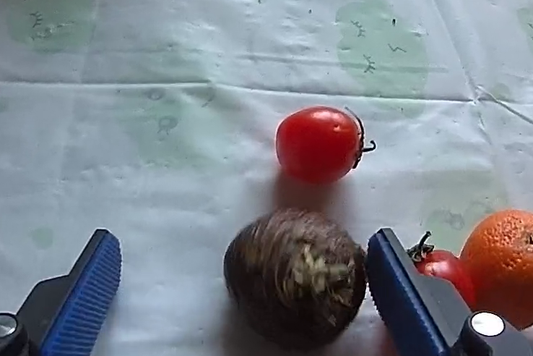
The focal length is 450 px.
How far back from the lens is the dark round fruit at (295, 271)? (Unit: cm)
approx. 10.6 cm
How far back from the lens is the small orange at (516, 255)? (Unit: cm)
approx. 10.8 cm
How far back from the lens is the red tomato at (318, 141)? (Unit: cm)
approx. 13.6 cm
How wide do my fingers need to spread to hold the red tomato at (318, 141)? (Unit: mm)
approx. 29 mm
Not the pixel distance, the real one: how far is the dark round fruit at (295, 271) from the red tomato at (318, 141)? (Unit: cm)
approx. 4.5 cm
